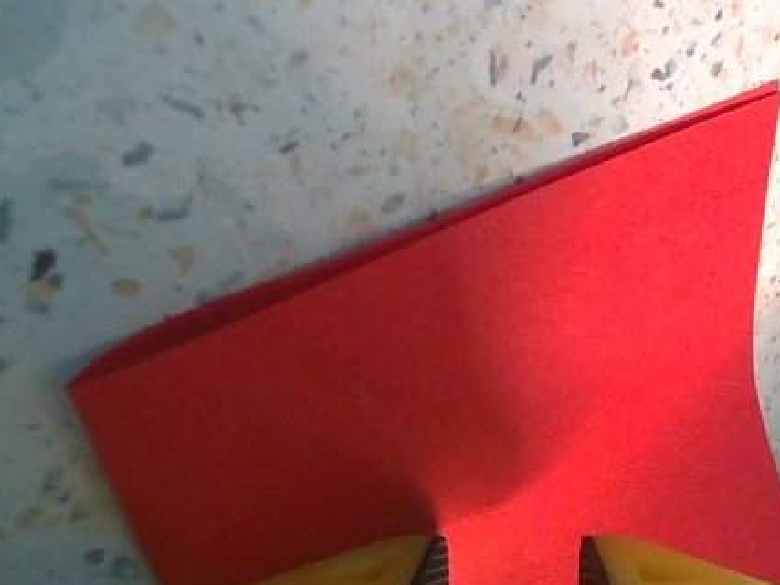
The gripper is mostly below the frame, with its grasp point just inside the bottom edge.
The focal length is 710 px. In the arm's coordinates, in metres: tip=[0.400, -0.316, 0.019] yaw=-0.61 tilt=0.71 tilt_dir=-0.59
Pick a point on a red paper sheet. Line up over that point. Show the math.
Red paper sheet: at (517, 379)
Going straight down, the gripper lands at: (484, 546)
Error right in the picture ≈ 0.006 m
Error up in the picture ≈ 0.025 m
Picture right, in the arm's axes = (cos(yaw), sin(yaw)) = (cos(-0.61), sin(-0.61)) = (0.820, -0.573)
Picture up, in the arm's axes = (-sin(yaw), cos(yaw)) = (0.573, 0.820)
Move = error right × picture right + error up × picture up = 0.006 × (0.820, -0.573) + 0.025 × (0.573, 0.820) = (0.019, 0.017) m
Goal = tip + move = (0.400, -0.316) + (0.019, 0.017) = (0.419, -0.299) m
Distance to move = √(0.019² + 0.017²) = 0.025 m
Lined up before moving (within 0.02 m)? 0.025 ≥ 0.02, so no
